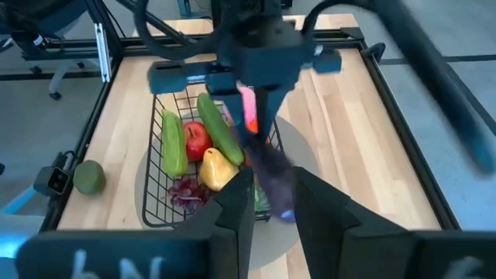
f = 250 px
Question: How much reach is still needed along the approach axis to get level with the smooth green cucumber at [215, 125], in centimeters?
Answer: ~37 centimeters.

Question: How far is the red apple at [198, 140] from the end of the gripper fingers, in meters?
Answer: ~0.40 meters.

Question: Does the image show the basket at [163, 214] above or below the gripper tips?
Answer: Below.

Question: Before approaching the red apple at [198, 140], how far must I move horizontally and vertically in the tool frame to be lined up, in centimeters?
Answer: Left: 11 centimeters; down: 12 centimeters.

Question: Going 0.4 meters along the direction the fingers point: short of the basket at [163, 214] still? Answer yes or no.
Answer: No.

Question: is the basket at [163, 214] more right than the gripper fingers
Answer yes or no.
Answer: No.

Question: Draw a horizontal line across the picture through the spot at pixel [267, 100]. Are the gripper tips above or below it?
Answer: Below.

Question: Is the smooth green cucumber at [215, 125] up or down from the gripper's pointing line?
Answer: Down.

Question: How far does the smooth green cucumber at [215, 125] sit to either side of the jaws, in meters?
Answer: Left: 0.07 meters.

